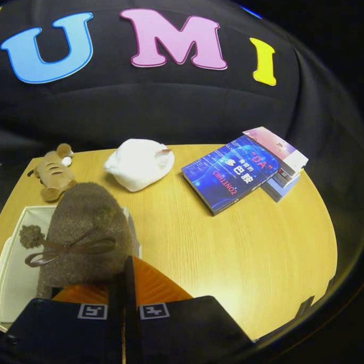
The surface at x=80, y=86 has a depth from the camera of 43 cm.
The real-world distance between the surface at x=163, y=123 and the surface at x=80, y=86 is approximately 34 cm.
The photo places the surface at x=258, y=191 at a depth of 52 cm.
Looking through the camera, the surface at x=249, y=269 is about 34 cm away.
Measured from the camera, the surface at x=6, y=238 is 28 cm away.
